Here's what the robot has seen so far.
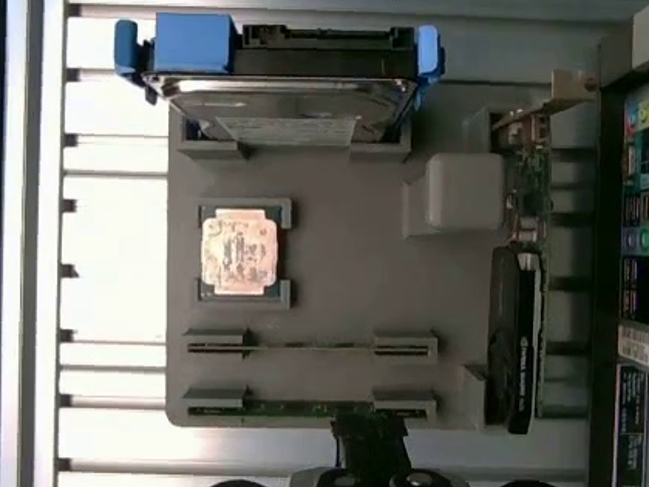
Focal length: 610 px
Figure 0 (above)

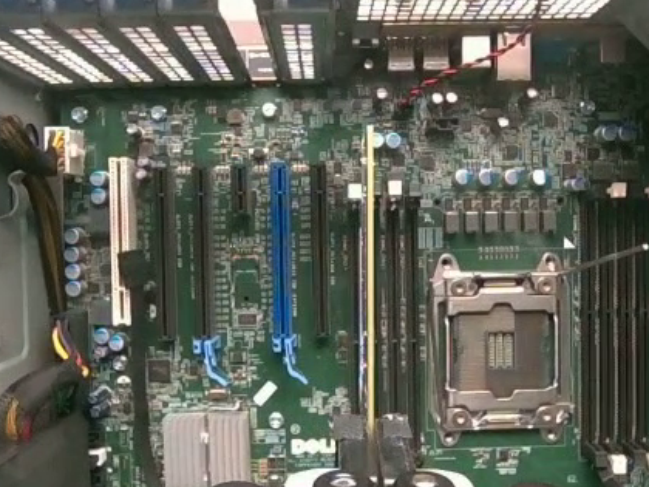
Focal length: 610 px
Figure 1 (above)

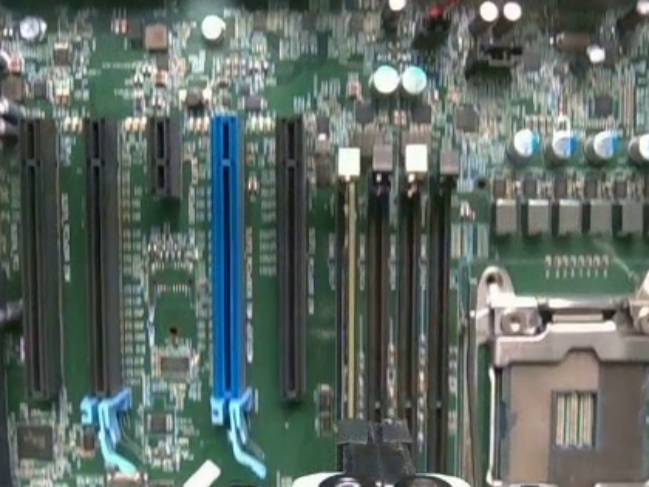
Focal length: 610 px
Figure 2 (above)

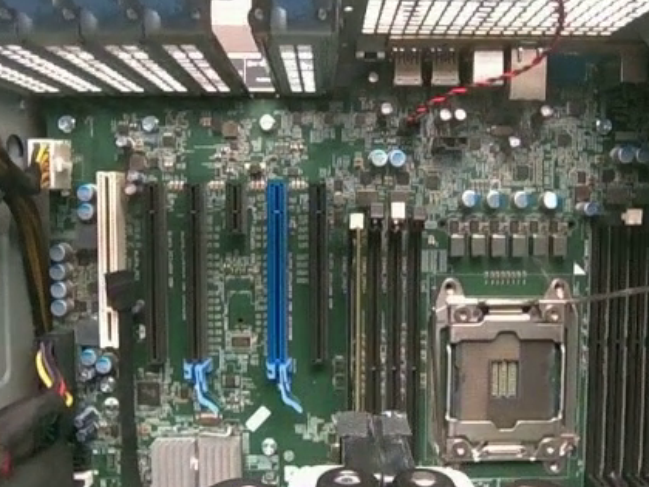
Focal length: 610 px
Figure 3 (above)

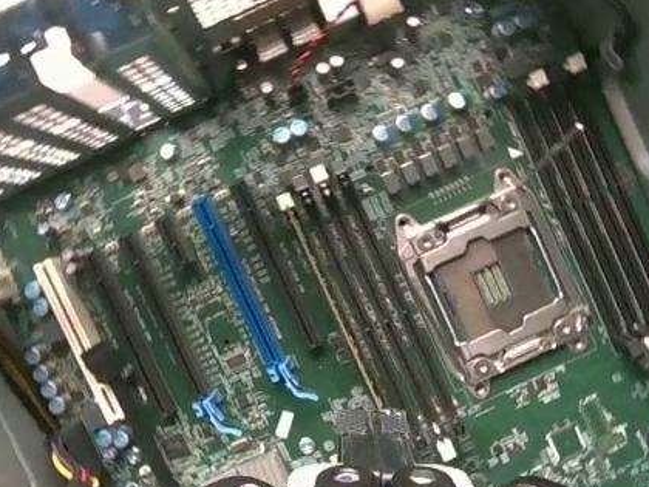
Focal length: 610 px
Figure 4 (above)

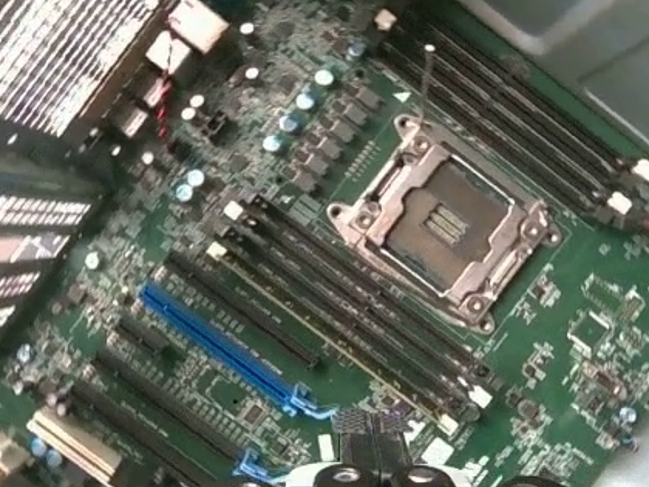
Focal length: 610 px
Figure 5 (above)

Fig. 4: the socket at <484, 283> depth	31.0 cm.
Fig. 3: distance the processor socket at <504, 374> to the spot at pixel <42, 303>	23.7 cm.
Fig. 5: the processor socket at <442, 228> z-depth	30.6 cm.
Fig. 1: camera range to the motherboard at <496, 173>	32.5 cm.
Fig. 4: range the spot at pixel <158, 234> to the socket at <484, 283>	16.8 cm.
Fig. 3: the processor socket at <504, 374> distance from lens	31.1 cm.
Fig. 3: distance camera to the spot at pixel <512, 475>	31.7 cm.
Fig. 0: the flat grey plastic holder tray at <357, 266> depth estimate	36.2 cm.
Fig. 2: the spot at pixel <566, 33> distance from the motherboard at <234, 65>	11.0 cm.
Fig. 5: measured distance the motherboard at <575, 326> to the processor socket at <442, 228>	8.6 cm.
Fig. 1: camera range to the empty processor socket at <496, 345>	32.5 cm.
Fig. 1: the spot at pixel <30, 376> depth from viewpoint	26.4 cm.
